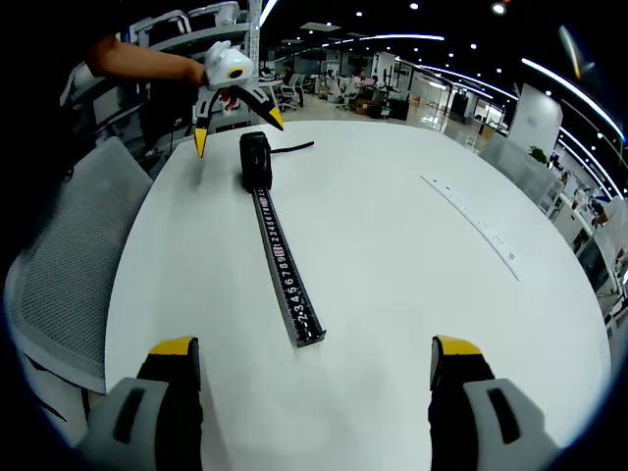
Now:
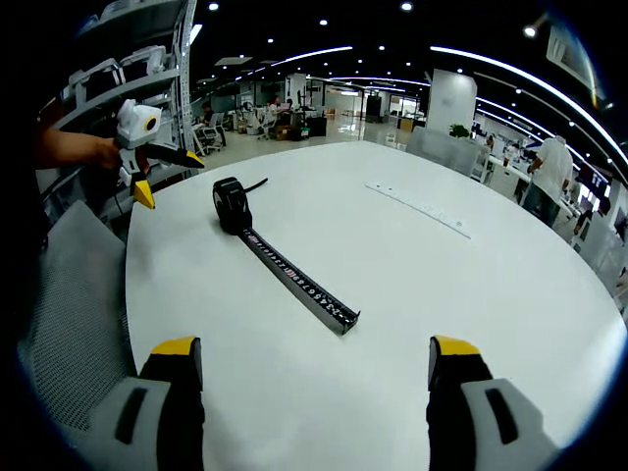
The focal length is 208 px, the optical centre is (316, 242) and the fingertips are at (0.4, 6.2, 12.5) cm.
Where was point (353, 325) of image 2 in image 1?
[316, 341]
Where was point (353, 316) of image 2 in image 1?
[318, 332]
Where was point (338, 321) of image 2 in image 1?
[297, 331]
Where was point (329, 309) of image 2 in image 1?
[296, 311]
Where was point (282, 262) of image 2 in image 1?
[277, 236]
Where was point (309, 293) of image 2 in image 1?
[284, 283]
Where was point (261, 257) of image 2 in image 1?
[260, 224]
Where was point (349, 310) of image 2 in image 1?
[317, 323]
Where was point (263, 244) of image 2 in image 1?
[270, 210]
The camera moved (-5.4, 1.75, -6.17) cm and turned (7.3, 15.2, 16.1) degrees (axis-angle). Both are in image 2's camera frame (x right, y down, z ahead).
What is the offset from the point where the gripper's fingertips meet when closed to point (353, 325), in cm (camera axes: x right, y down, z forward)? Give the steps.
In image 1: (316, 341)
Lens distortion: small
With the camera's turn undone = (316, 341) rotated by (-7.3, -15.2, -16.1) degrees = (293, 382)
Shift in x = 293 - 353 = -60 px
Pixels from centre = 293 - 316 = -23 px
Depth = (focal length * move right - pixels from centre * move ahead) / shift = (208 * (-5.4) - (-23) * (-6.17)) / (-60) = (-1123.2 - 141.91) / (-60) = -1265.11 / (-60) = 21.1 cm
Right of the camera ≈ 4.0 cm
Down from the camera ≈ 8.9 cm
Offset = (right, down, depth) - fingertips = (4.0, 8.9, 21.1) - (0.4, 6.2, 12.5) = (3.6, 2.7, 8.6) cm
Would the fingertips close on that exact spot? no
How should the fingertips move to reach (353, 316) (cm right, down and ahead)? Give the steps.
In image 1: (318, 332)
Lens distortion: small
With the camera's turn undone = (318, 332) rotated by (-7.3, -15.2, -16.1) degrees = (292, 371)
Shift in x = 292 - 353 = -61 px
Pixels from centre = 292 - 316 = -24 px
Depth = (focal length * move right - pixels from centre * move ahead) / shift = (208 * (-5.4) - (-24) * (-6.17)) / (-61) = (-1123.2 - 148.08) / (-61) = -1271.28 / (-61) = 20.8 cm
Right of the camera ≈ 3.9 cm
Down from the camera ≈ 7.8 cm
Offset = (right, down, depth) - fingertips = (3.9, 7.8, 20.8) - (0.4, 6.2, 12.5) = (3.5, 1.6, 8.3) cm
Would the fingertips close on that exact spot? no
